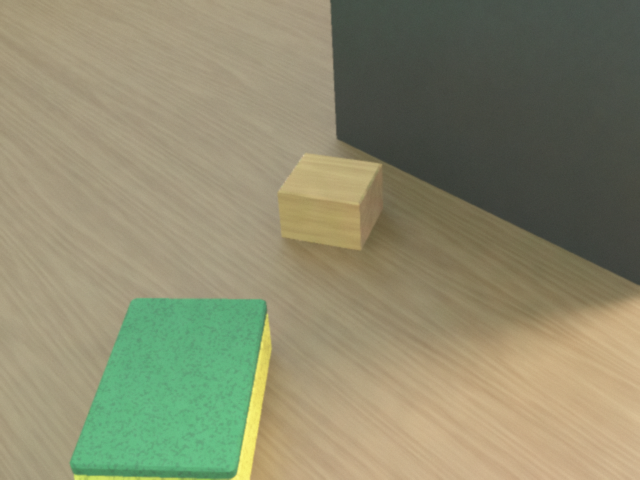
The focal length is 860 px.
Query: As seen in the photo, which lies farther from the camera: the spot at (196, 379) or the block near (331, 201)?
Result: the block near (331, 201)
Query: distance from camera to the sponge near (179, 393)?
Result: 326 mm
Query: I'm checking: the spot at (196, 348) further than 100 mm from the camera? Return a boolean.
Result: true
